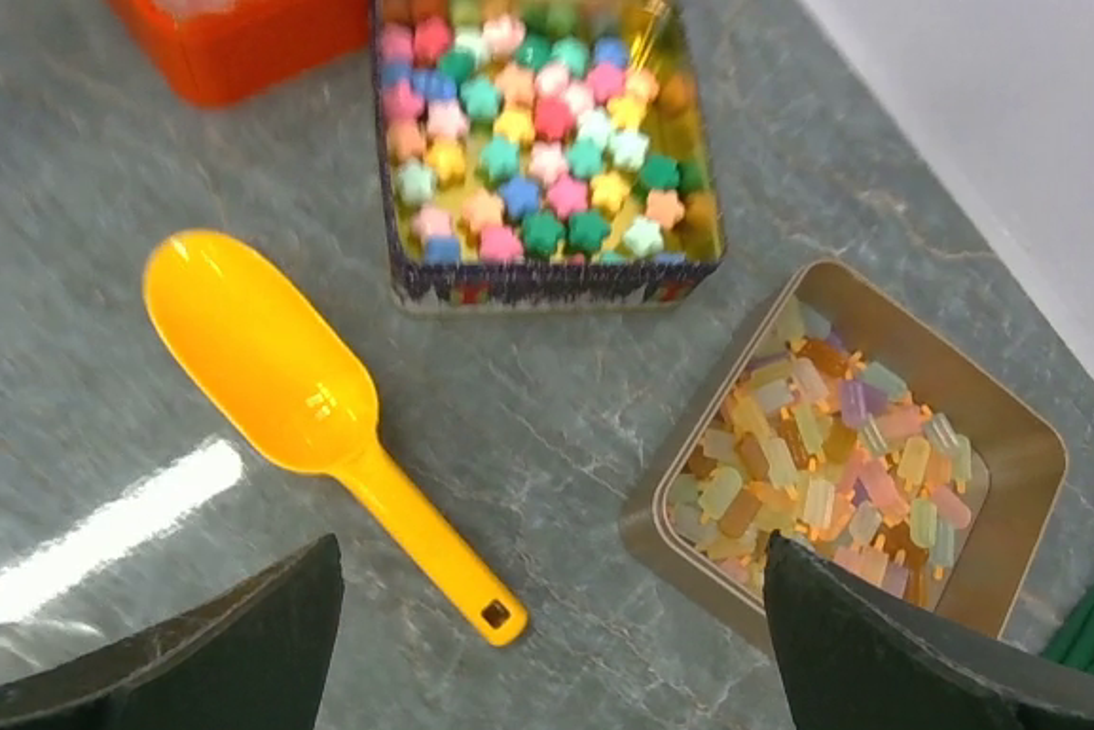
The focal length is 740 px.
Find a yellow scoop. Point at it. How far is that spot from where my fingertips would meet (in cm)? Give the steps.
Where the fingertips would meet: at (551, 560), depth ≈ 14.9 cm
Yellow scoop: at (243, 330), depth ≈ 33.5 cm
Ahead = object depth - fingertip depth = 33.5 - 14.9 = 18.6 cm
Right of the fingertips ≈ -14.2 cm
Down from the fingertips ≈ -7.8 cm
Distance = sqrt(ahead^2 + right^2 + down^2) = sqrt(18.6^2 + (-14.2)^2 + (-7.8)^2) = 24.7 cm
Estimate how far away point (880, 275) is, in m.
0.47
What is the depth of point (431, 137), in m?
0.40
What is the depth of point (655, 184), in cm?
42.3
